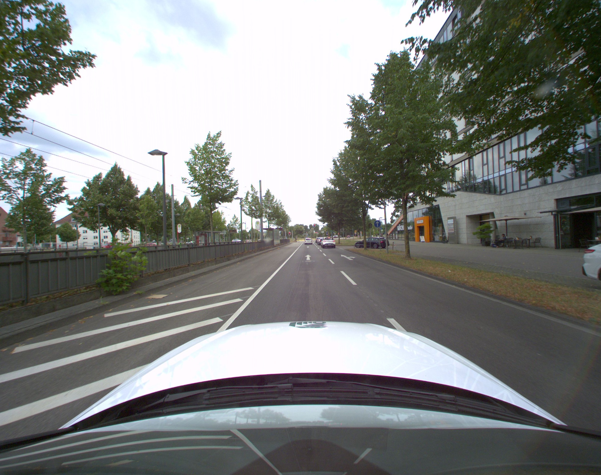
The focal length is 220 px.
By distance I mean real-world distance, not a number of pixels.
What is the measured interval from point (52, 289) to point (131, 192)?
36365 mm

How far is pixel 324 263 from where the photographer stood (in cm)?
1365

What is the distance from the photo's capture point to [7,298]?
3.92m

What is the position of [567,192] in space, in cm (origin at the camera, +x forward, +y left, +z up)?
(1633, -1912, 315)

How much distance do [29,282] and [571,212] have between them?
24773mm

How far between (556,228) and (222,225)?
4363cm

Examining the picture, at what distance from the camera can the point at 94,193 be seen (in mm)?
30146

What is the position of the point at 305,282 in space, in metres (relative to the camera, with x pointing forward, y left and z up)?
(7.60, -0.01, -1.56)

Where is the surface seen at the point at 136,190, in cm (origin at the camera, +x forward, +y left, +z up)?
(3529, 2642, 703)

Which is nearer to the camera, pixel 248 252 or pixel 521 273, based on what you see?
pixel 521 273

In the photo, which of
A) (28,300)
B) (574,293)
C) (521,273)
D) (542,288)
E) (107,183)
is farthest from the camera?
(107,183)

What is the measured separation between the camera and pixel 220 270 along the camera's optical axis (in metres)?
11.0

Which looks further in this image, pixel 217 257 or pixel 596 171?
pixel 596 171

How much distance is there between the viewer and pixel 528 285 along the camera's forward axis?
6.06m

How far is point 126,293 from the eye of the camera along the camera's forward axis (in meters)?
5.89

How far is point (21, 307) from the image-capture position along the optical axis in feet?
13.3

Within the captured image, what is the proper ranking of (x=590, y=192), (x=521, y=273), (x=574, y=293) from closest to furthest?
(x=574, y=293) → (x=521, y=273) → (x=590, y=192)

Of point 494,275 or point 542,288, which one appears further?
point 494,275

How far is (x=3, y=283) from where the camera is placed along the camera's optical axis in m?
3.88

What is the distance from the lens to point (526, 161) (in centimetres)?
562

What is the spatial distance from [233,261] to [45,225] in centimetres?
2536

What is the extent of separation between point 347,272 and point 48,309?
873 centimetres

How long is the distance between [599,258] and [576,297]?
237 cm
